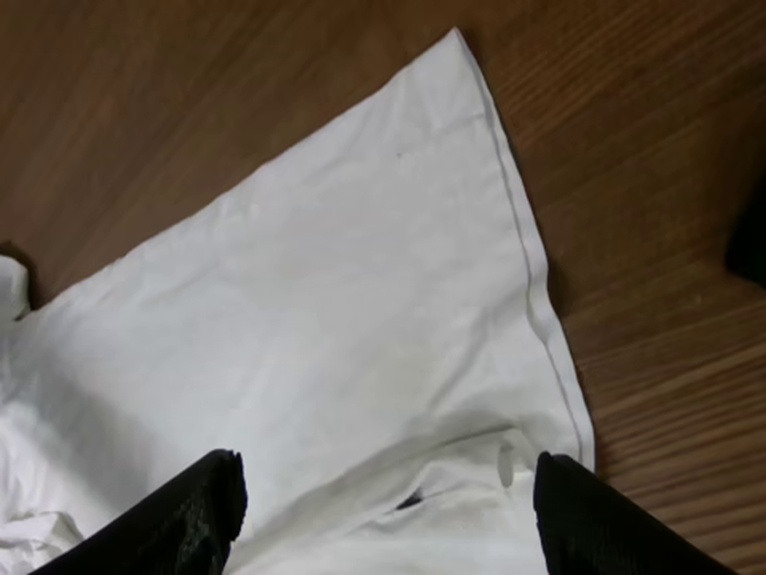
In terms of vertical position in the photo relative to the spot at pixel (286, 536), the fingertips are further up.
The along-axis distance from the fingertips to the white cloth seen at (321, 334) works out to 0.197 m.
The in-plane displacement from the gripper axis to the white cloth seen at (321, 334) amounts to 0.042 m to the left and 0.083 m down.
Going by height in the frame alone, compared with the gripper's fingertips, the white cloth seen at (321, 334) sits higher.
